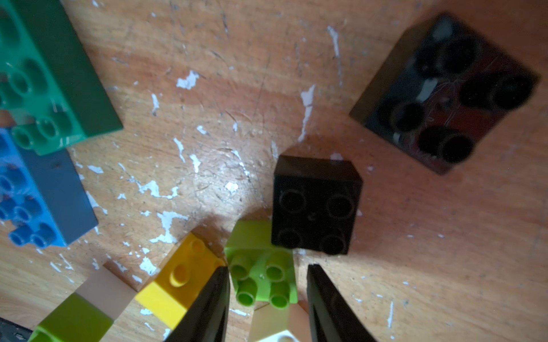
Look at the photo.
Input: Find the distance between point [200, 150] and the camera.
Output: Roughly 3.7 inches.
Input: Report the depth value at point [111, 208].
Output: Somewhere near 4.7 inches.
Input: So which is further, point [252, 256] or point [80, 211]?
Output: I'd go with point [80, 211].
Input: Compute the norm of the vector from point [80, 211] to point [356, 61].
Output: About 6.5 inches, straight-line.
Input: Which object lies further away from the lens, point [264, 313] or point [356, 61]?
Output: Farther: point [264, 313]
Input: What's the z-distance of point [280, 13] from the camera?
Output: Looks like 2.8 inches.
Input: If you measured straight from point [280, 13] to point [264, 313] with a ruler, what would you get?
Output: Looks like 5.9 inches.
